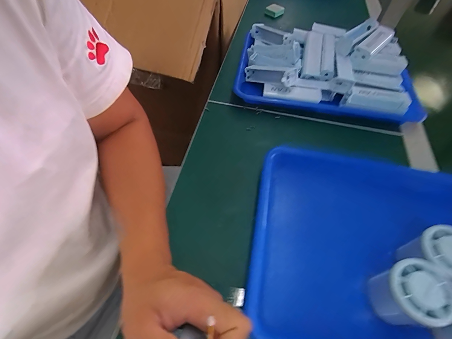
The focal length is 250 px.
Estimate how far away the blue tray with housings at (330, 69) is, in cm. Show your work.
Endpoints: (233, 90), (426, 113)
True span ≈ 37.7 cm
Span in pixels = √((426 - 233)² + (113 - 90)²) = 194 px
Depth = focal length · true span / span in pixels = 250 · 37.7 / 194 = 48.6 cm
